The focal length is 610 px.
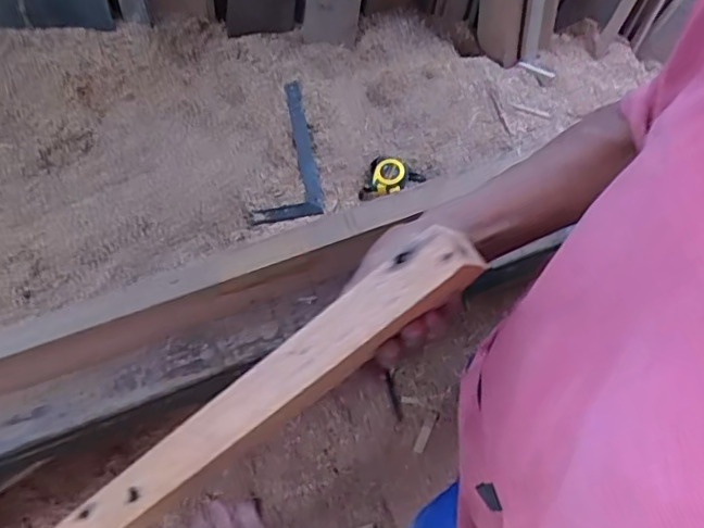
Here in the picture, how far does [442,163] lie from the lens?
1116mm

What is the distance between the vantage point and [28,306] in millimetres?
1066

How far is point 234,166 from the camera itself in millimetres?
1111

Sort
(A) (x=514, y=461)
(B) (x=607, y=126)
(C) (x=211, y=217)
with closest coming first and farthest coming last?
(A) (x=514, y=461)
(B) (x=607, y=126)
(C) (x=211, y=217)

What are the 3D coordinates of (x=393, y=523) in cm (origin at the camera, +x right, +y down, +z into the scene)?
(8.9, 55.1, 129.7)

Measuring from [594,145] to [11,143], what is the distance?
1006 millimetres

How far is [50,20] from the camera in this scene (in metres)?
1.162

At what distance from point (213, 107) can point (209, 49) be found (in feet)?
0.409

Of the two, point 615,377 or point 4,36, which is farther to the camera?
point 4,36

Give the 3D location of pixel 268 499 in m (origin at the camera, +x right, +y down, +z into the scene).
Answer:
(-0.183, 0.517, 1.340)

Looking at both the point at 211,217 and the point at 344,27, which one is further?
the point at 344,27

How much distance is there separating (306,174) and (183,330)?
1.361 ft

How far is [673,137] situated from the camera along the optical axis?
0.929ft

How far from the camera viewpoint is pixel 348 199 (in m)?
1.096

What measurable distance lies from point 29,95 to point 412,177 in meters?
0.707

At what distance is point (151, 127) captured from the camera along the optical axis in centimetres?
114.7

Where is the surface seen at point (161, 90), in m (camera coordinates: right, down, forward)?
(-0.365, -0.332, 1.167)

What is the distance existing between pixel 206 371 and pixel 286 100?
1.882ft

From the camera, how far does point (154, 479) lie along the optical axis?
0.487 m

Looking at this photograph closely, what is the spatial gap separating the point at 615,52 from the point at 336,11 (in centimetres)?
63.0

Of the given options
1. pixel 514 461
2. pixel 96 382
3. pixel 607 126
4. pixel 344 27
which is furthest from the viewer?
pixel 344 27

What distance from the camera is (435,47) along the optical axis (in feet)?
3.954
